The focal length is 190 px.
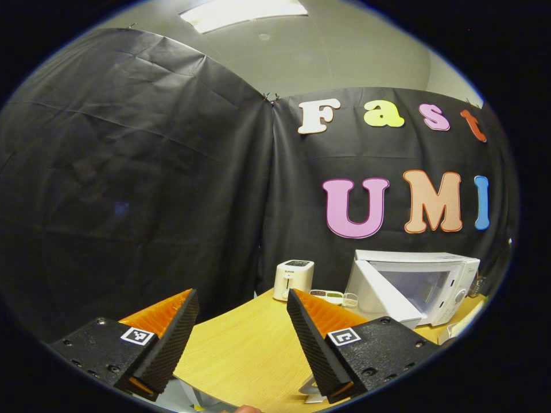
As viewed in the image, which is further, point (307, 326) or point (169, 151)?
point (169, 151)

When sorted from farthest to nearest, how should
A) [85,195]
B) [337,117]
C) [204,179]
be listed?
[337,117], [204,179], [85,195]

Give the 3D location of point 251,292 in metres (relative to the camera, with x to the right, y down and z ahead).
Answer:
(-0.112, 0.510, 0.860)

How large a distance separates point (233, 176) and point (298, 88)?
3.349 ft

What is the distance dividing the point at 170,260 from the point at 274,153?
33.82 inches

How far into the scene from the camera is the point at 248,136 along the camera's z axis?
34.24 inches

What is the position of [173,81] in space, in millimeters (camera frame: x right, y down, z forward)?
(-362, -560, 468)

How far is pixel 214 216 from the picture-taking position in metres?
0.653

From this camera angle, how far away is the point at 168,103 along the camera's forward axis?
46.9cm

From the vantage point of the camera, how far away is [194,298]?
0.118m

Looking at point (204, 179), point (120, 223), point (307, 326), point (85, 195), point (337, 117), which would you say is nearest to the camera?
point (307, 326)

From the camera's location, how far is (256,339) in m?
0.332

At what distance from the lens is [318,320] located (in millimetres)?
90

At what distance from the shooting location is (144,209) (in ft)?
1.371

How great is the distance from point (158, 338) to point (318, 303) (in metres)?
0.104

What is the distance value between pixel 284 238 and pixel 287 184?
326mm

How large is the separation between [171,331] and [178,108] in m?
0.717

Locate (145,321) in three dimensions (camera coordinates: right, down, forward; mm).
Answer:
(-70, 76, 65)

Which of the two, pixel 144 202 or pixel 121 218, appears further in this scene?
pixel 144 202

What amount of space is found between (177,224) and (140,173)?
217mm

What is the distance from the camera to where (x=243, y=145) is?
0.824 metres

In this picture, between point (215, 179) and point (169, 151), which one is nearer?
point (169, 151)

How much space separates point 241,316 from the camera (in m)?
0.449
